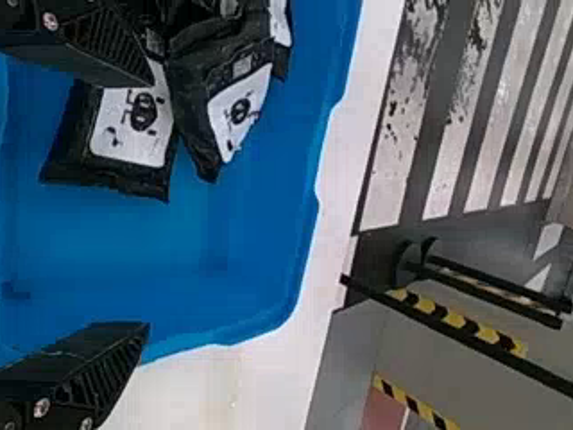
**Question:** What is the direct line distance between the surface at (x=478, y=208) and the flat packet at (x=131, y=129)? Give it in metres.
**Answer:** 3.539 m

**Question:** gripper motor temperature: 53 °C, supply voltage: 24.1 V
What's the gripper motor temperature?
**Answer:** 53 °C

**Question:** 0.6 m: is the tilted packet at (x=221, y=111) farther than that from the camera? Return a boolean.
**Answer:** false

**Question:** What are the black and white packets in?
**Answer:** A blue plastic bin.

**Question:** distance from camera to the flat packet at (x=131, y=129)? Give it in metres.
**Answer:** 0.245 m

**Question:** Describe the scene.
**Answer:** A blue plastic container on a white surface holds several black packets with white labels, and two black gripper fingers reach in from the left. To the right, beyond the white surface, there are grey and white stripes, black bars and yellow-and-black striped markings.

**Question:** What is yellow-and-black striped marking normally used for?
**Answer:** It warns people of a hazard or marks an area to be careful around.

